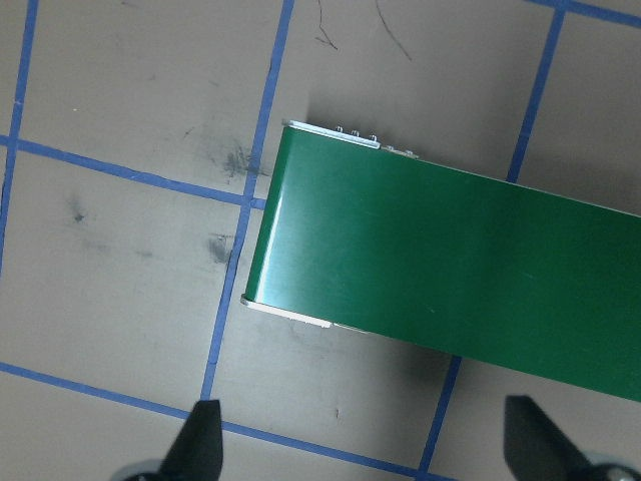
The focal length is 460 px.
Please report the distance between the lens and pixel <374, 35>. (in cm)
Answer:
42.9
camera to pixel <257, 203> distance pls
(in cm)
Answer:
45.7
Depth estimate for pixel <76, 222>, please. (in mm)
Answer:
470
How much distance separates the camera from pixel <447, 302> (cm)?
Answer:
38.7
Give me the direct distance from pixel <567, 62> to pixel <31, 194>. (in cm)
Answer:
53.5
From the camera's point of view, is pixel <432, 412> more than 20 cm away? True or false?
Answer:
True.
